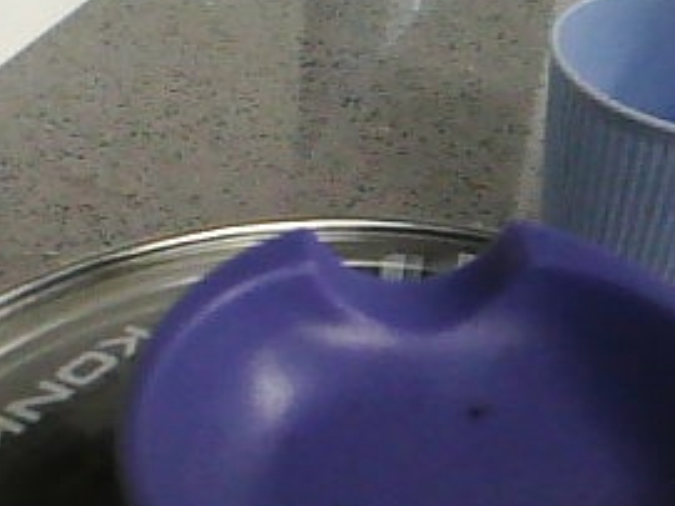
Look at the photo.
Prompt: What depth does the camera see point x=661, y=492 at?
A: 37 millimeters
B: 120 millimeters
C: 55 millimeters
D: 81 millimeters
Response: B

Prompt: the depth at point x=479, y=28?
A: 563 millimeters
B: 297 millimeters
Response: A

Prompt: Report the depth value at point x=327, y=330.
A: 43 millimeters
B: 76 millimeters
C: 134 millimeters
Response: C

Prompt: I want the one farther from the camera, point x=212, y=442 or point x=272, y=123.
A: point x=272, y=123
B: point x=212, y=442
Response: A

Prompt: Please give distance of point x=250, y=123 from point x=661, y=492.
A: 381 millimeters
B: 785 millimeters
Response: A

Prompt: For this image, is the camera closer to point x=472, y=327 or not, when compared with point x=250, y=123?
A: Yes
B: No
Response: A

